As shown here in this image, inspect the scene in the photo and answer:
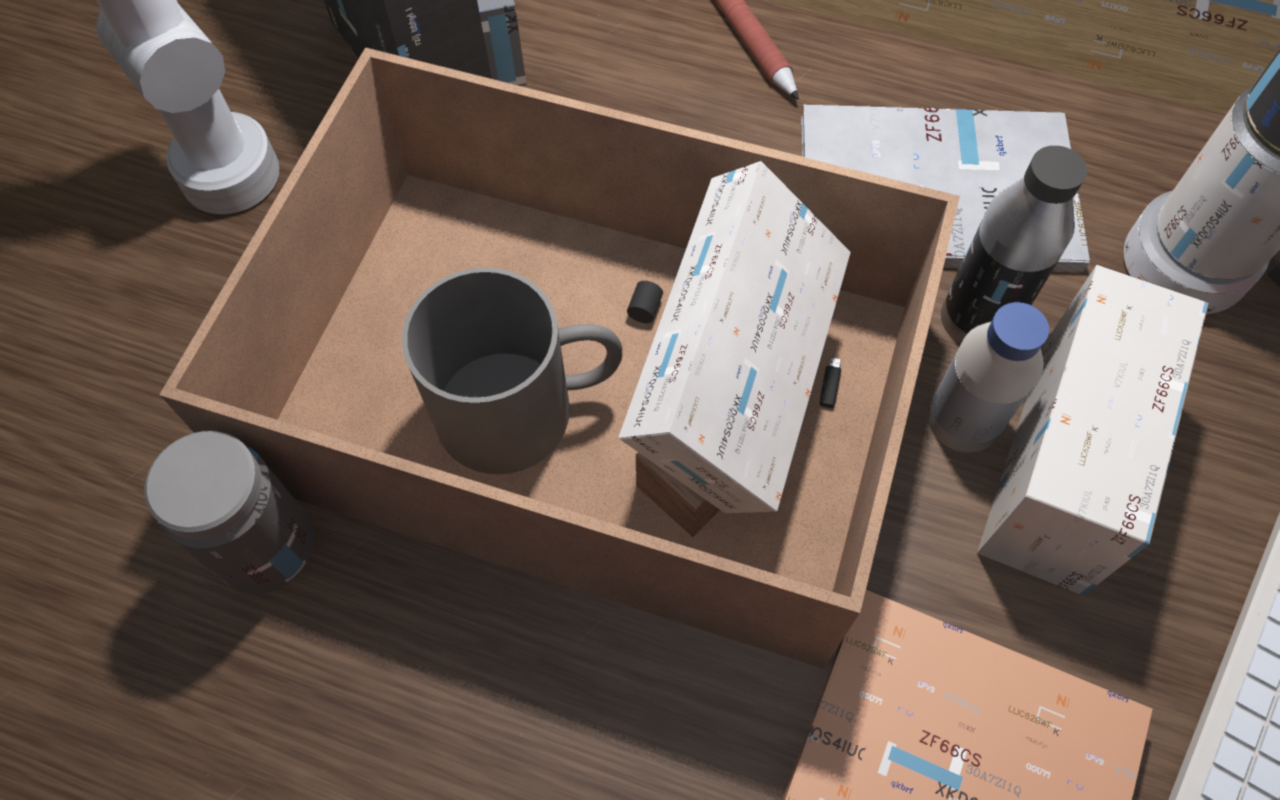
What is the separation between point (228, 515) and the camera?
1.794 feet

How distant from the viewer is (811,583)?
2.092 ft

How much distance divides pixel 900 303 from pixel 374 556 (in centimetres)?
38.2

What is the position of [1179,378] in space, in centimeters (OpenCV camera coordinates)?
(30.1, -1.2, 59.4)

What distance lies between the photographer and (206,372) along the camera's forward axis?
593mm

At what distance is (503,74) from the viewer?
2.635 ft

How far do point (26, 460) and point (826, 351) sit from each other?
52.2cm

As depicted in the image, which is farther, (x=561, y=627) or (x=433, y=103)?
(x=433, y=103)

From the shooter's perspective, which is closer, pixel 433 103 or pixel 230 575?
pixel 230 575

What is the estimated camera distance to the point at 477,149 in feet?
2.371

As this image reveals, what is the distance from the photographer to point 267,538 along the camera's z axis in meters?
0.585

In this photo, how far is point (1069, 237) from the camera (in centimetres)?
61.3

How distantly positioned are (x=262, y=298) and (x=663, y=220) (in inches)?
10.44

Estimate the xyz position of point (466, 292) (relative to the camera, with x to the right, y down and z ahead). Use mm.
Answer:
(-103, -64, 634)

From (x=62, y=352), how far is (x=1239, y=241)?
0.762 m

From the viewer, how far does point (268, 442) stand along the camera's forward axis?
1.897ft

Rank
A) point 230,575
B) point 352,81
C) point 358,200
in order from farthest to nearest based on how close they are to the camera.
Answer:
point 358,200
point 352,81
point 230,575
